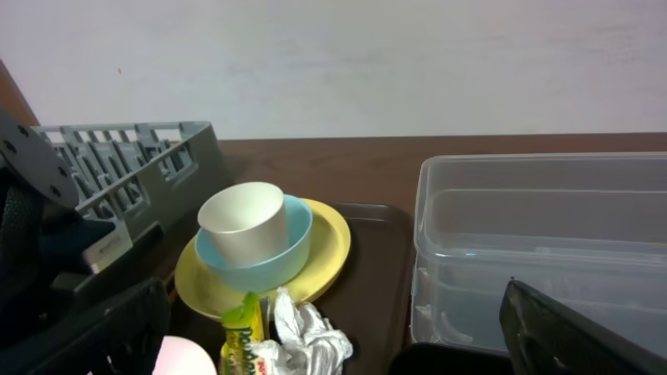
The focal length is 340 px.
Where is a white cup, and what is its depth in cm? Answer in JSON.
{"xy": [242, 218], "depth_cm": 32.1}
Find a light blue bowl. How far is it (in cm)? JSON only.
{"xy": [263, 276], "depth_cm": 30.4}
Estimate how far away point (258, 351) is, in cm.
23.7
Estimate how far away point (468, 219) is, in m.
0.328
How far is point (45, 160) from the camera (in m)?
0.177
